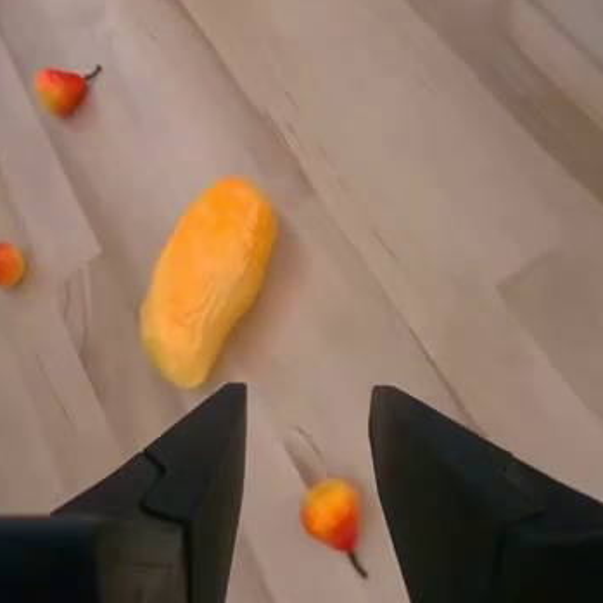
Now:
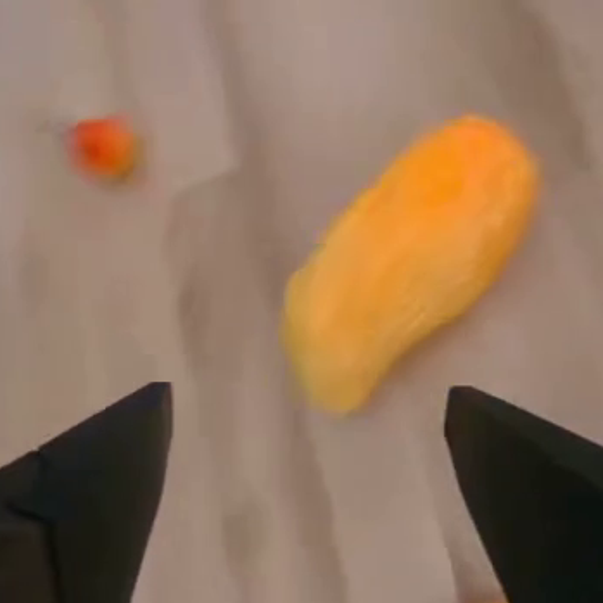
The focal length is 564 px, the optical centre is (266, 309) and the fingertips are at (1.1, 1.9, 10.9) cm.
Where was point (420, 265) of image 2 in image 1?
[211, 273]
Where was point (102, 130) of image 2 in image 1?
out of view
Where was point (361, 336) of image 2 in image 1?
[190, 328]
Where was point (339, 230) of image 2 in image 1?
[159, 267]
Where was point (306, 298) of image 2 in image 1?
[152, 317]
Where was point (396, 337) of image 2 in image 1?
[212, 321]
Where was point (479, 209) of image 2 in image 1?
[237, 231]
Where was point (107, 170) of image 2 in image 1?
[7, 278]
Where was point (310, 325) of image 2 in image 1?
[159, 334]
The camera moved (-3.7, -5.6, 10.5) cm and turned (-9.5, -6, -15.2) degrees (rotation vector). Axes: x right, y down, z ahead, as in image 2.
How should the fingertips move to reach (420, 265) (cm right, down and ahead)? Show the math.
Match in image 1: (211, 273)
Lens distortion: small
Corrected for the turn = (211, 273) rotated by (9.5, 6, 15.2) degrees = (293, 173)
Parallax in x = 293 - 420 = -127 px
Pixels from centre = 293 - 266 = 27 px
Depth = (focal length * move right - pixels from centre * move ahead) / parallax = (564 * (-3.7) - 27 * 10.5) / (-127) = (-2086.8 - 283.5) / (-127) = -2370.3 / (-127) = 18.7 cm
Right of the camera = (x - centre x) * depth / focal length = (420 - 266) * 18.7 / 564 = 5.1 cm
Down from the camera = (y - centre y) * depth / focal length = (265 - 309) * 18.7 / 564 = -1.5 cm
From the fingertips = (right, down, depth) - fingertips = (5.1, -1.5, 18.7) - (1.1, 1.9, 10.9) = (4.0, -3.4, 7.8) cm
Between the fingers? no
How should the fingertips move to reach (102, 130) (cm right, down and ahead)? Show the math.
Match in image 1: out of view, so can't triangulate
Depth by eye ~ 27.8 cm
Right of the camera = (x - centre x) * depth / focal length = (102 - 266) * 27.8 / 564 = -8.1 cm
Down from the camera = (y - centre y) * depth / focal length = (130 - 309) * 27.8 / 564 = -8.8 cm
From the fingertips = (right, down, depth) - fingertips = (-8.1, -8.8, 27.8) - (1.1, 1.9, 10.9) = (-9.2, -10.7, 16.9) cm
Between the fingers? no
